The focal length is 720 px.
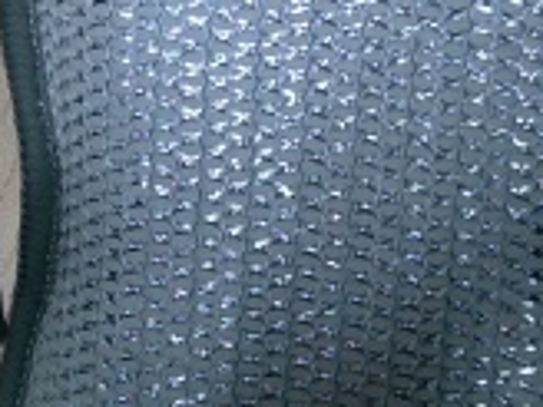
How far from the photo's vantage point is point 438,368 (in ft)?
0.33

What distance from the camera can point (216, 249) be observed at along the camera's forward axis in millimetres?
98

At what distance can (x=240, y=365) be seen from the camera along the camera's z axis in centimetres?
10.0

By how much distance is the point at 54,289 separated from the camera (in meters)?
0.10

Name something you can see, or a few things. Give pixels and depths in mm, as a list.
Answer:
- insole (322, 153): 96 mm

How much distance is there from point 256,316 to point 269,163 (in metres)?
0.02

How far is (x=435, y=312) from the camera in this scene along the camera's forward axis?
9.9 cm

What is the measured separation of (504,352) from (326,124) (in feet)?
0.13

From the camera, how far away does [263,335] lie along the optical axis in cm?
9.9

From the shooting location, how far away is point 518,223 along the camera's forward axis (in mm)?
97

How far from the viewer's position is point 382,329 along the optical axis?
0.325ft

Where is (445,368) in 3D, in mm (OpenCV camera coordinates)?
(23, 22, 100)

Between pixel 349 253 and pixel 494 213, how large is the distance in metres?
0.02

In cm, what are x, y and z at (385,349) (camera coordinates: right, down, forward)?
(1.5, 2.0, 9.9)

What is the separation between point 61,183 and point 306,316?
0.127 feet
